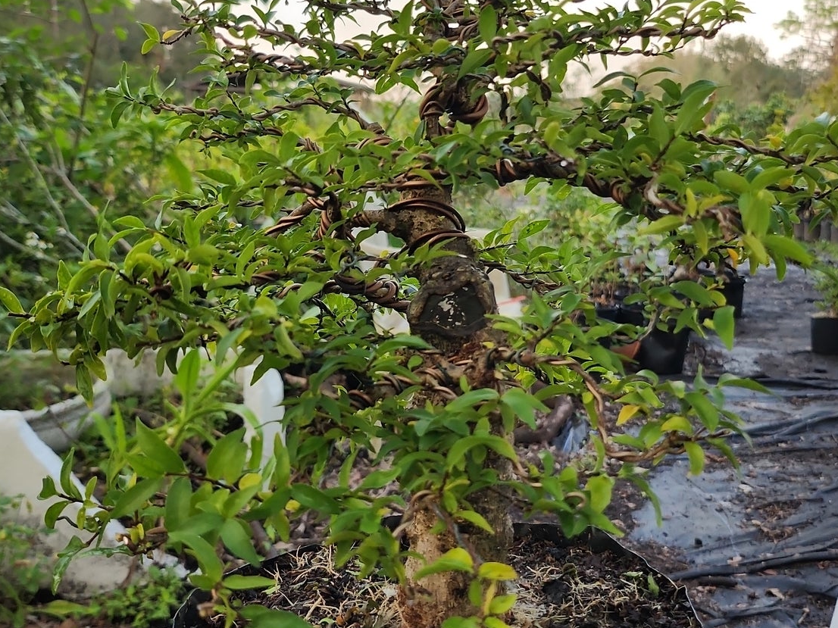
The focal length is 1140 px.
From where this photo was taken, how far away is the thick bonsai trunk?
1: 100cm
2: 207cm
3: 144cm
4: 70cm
4: 70cm
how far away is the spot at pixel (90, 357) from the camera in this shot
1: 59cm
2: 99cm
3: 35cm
1: 59cm
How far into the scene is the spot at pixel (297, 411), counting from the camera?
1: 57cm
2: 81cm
1: 57cm
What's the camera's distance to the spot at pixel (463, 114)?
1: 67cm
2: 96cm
1: 67cm
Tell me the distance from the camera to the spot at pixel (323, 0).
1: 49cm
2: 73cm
2: 73cm
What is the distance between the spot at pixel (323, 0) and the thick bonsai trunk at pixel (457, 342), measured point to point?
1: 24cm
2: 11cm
1: 24cm
